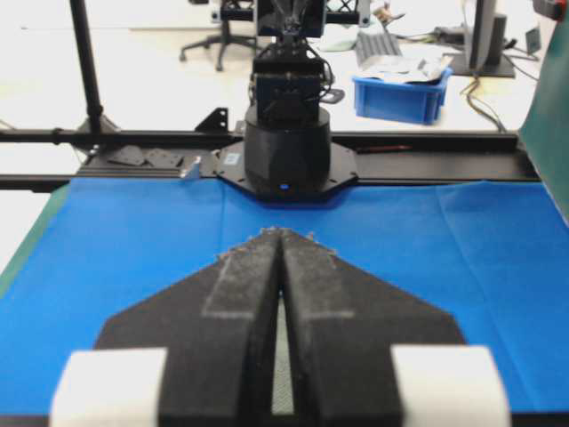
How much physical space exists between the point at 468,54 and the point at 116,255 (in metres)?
1.08

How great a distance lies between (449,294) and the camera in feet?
1.75

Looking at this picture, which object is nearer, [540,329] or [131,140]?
[540,329]

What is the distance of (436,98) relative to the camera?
106.7 centimetres

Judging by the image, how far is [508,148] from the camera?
33.07 inches

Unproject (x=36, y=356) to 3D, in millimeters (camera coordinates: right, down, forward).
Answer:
(-194, 106, 456)

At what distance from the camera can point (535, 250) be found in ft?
1.96

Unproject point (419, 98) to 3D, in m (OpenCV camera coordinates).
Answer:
(0.257, -0.230, 1.075)

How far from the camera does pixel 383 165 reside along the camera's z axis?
2.554 ft

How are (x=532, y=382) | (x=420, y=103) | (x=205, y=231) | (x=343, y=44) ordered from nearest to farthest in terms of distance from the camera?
(x=532, y=382)
(x=205, y=231)
(x=420, y=103)
(x=343, y=44)

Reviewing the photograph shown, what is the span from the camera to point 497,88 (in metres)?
1.29

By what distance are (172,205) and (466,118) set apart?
69.1 cm

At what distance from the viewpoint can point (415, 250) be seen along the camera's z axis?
1.945ft

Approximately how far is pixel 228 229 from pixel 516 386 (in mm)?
313

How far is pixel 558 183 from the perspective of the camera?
677 mm

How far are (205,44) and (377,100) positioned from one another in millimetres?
2567

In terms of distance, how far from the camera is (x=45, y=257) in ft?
1.86

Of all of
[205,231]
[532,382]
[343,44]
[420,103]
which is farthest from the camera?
[343,44]

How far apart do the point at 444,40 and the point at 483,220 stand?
3.692ft

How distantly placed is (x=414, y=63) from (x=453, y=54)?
1.319 feet

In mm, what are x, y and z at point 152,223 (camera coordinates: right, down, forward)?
(-138, 2, 622)

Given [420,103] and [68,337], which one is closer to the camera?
[68,337]
